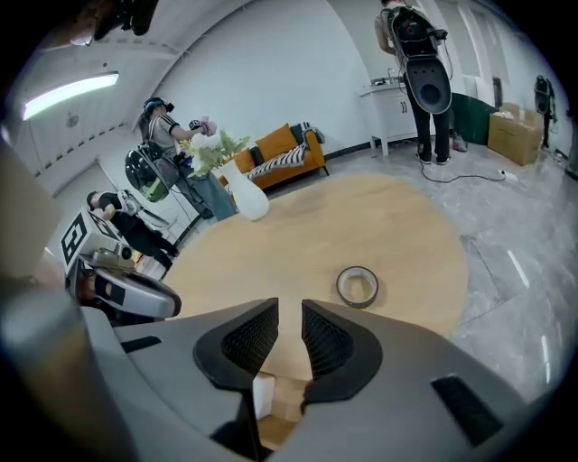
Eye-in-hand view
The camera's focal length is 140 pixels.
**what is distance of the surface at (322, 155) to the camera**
Approx. 1.317 metres.

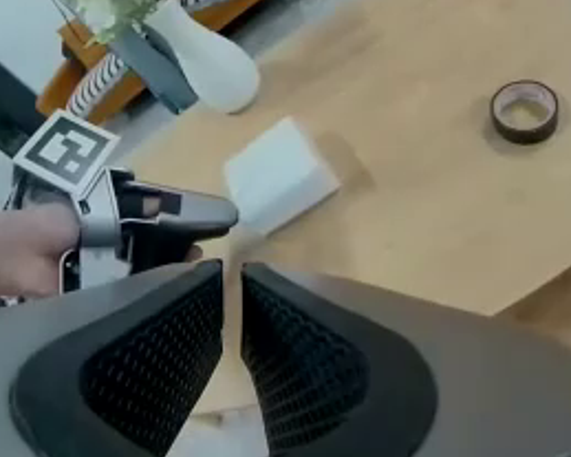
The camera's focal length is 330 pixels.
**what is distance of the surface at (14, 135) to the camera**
Approx. 1.947 metres.

